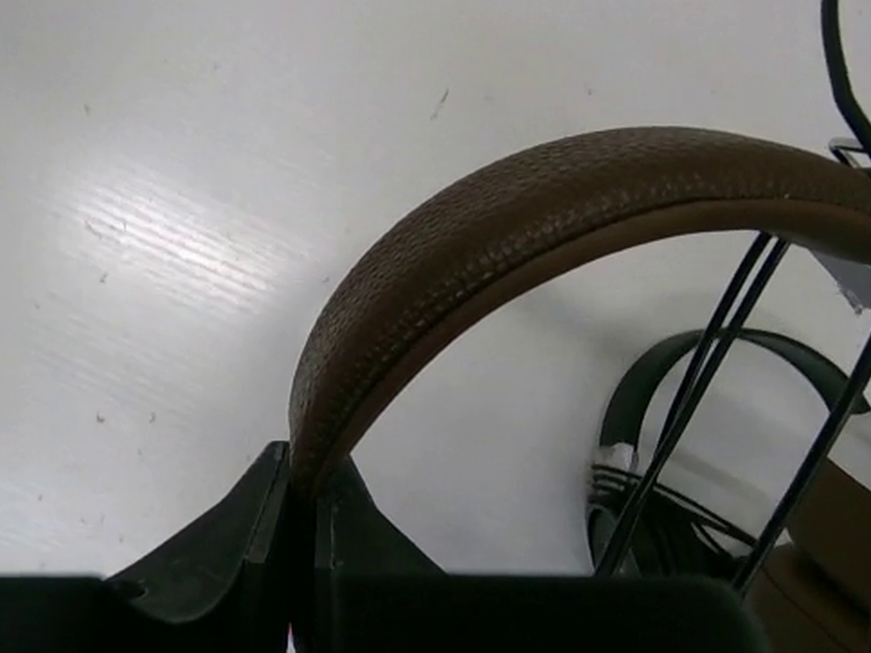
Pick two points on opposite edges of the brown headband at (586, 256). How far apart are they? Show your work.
Real size ≈ 9.1 cm
Opposite edges: (296, 372), (830, 160)
Size in the image = √((830 − 296)² + (372 − 160)²) = 575 px
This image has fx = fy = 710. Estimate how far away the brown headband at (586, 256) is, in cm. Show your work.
Depth = focal length × real size / size in the image = 710 × 9.1 / 575 = 11.2 cm
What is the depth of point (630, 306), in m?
0.363
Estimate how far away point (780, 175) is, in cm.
10.4
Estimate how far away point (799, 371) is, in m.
0.370
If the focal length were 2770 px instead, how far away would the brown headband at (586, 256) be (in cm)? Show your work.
Depth = focal length × real size / size in the image = 2770 × 9.1 / 575 = 43.8 cm
